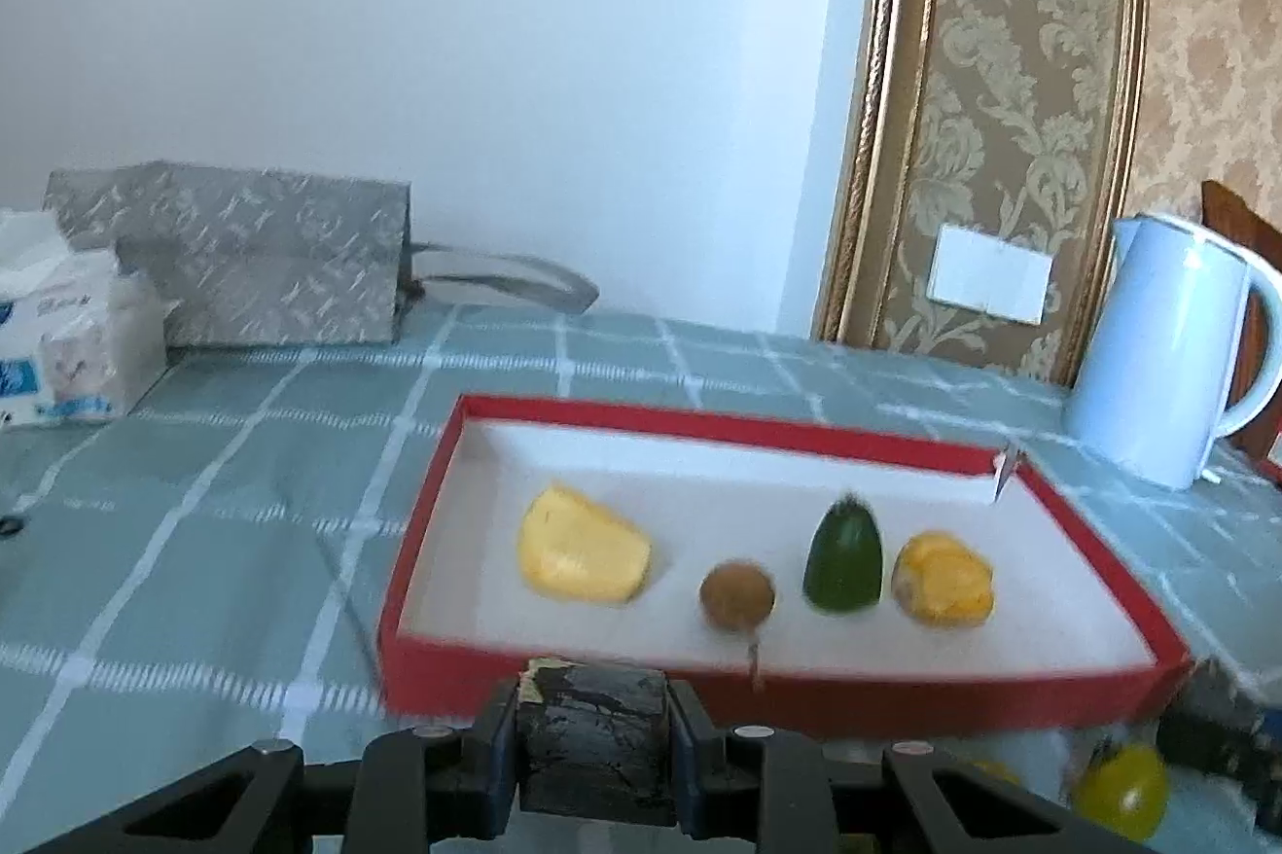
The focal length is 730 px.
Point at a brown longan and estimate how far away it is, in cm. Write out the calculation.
Pixel: (738, 596)
Opposite edges: (699, 598), (775, 598)
Apparent span = 775 - 699 = 76 px
Physical span ≈ 2.8 cm
Depth = focal length · physical span / apparent span = 730 · 2.8 / 76 = 26.9 cm
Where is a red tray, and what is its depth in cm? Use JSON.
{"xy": [892, 705], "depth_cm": 21.3}
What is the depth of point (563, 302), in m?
0.629
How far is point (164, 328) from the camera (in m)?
0.436
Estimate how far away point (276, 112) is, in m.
0.649
